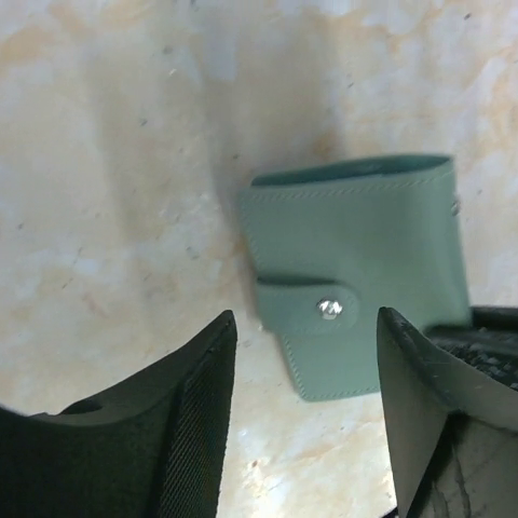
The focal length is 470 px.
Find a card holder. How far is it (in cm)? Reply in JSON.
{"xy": [348, 221], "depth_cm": 16.0}
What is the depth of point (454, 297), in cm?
16.8
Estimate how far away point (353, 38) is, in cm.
20.0
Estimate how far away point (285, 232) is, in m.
0.170
